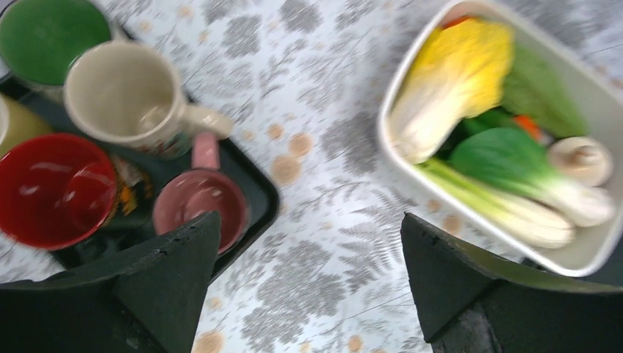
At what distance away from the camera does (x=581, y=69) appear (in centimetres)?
43.4

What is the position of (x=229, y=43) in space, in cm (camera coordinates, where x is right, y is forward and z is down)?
(-11.7, 43.9, -19.0)

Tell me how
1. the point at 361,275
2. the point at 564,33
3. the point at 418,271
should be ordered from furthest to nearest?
the point at 564,33 → the point at 361,275 → the point at 418,271

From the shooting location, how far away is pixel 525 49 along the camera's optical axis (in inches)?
16.74

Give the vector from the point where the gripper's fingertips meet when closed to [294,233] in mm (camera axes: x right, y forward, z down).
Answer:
(-22, 273, 53)

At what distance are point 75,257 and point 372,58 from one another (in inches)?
18.55

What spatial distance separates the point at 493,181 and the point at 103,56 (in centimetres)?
46.0

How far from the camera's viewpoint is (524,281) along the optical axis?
0.070 metres

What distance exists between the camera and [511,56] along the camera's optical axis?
416mm

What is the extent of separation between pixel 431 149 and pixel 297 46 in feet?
0.784

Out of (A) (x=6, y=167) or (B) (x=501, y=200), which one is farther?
(B) (x=501, y=200)

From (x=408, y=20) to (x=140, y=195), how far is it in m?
0.456

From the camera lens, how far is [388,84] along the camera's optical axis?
47.1 centimetres

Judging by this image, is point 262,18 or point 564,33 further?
point 564,33

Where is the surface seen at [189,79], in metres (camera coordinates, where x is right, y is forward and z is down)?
(-0.167, 0.424, -0.135)

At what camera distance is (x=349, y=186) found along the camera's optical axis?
44.3 cm

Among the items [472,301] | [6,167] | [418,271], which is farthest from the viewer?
[6,167]

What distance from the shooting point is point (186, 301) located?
0.363 ft

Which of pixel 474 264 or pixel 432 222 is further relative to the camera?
pixel 432 222

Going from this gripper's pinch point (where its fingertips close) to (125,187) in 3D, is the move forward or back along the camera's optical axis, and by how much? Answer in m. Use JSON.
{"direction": "forward", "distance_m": 0.161}

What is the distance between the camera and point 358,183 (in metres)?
0.445

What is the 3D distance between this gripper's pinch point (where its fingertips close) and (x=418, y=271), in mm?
53

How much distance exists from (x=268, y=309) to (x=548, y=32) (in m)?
0.633

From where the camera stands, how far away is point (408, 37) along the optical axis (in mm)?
487

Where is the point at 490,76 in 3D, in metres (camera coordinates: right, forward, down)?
(0.225, 0.397, -0.131)

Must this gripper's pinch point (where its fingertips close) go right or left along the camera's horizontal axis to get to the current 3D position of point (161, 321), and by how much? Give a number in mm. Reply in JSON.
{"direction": "left", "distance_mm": 43}

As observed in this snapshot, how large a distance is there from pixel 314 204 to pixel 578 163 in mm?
391
